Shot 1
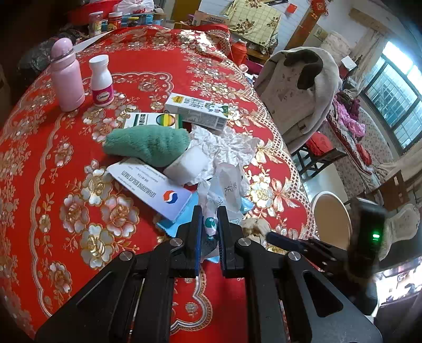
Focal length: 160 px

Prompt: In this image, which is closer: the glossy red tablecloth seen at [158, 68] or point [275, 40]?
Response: The glossy red tablecloth seen at [158, 68].

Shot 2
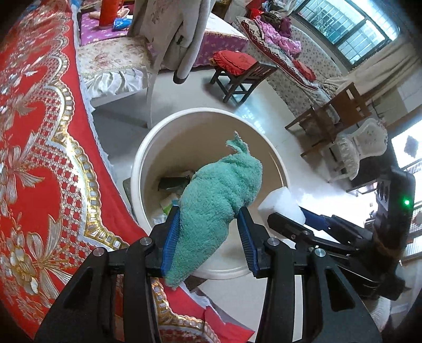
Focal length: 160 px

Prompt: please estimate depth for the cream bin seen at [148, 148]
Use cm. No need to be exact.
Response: Roughly 20 centimeters.

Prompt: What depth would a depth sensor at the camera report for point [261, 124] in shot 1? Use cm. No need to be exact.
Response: Roughly 38 centimeters.

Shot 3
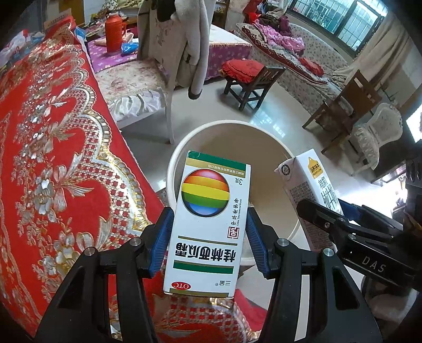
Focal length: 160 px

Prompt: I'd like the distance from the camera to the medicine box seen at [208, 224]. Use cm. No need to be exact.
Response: Roughly 10 centimeters.

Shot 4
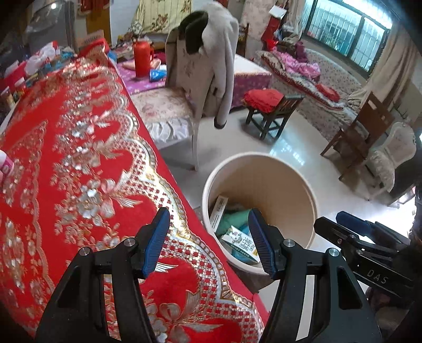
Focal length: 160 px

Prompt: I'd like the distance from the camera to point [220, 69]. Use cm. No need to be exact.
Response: Roughly 53 centimeters.

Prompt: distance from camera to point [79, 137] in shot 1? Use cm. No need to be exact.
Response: Roughly 23 centimeters.

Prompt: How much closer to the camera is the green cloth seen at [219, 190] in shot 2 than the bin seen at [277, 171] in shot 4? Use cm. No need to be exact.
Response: 28 centimeters.

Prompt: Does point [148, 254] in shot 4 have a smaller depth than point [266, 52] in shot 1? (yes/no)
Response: Yes.

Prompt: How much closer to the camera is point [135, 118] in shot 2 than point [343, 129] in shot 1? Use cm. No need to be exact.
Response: 79 centimeters.

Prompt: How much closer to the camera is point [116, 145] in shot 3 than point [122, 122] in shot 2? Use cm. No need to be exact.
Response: 70 centimeters.

